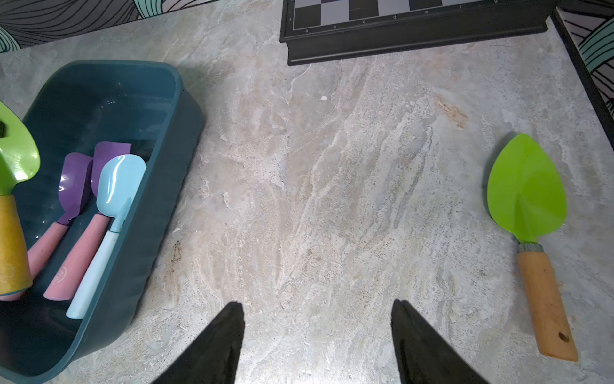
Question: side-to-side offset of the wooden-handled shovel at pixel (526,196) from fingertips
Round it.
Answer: right: 22 cm

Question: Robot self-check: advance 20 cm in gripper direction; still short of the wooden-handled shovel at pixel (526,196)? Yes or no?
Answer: no

